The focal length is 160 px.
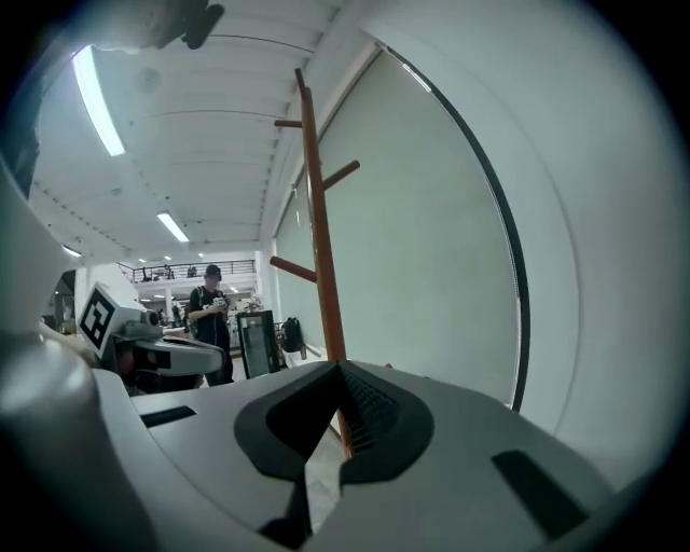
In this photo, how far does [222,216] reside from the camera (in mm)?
2681

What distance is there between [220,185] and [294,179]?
4.245 feet

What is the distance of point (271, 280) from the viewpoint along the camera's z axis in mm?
3262

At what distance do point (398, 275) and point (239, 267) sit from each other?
4.89 metres

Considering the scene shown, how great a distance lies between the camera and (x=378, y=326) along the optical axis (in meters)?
0.86

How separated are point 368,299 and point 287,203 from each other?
2.05 meters

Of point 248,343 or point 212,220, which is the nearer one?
point 248,343

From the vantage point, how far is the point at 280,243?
2.82 metres

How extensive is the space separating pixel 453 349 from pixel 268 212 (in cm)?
324.3

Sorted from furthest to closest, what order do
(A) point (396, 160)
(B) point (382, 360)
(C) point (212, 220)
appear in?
(C) point (212, 220) > (B) point (382, 360) > (A) point (396, 160)

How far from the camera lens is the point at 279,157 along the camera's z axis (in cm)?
170.9

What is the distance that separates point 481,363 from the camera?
431mm

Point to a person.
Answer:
(210, 314)

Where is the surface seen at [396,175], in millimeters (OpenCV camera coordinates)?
(258, -495, 700)

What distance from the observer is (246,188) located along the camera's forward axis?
7.156 ft

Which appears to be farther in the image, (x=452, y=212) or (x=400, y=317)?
(x=400, y=317)

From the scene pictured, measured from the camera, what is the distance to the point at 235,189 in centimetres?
212.4

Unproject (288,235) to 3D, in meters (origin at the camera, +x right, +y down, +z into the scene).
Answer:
(-0.839, -0.622, 2.366)
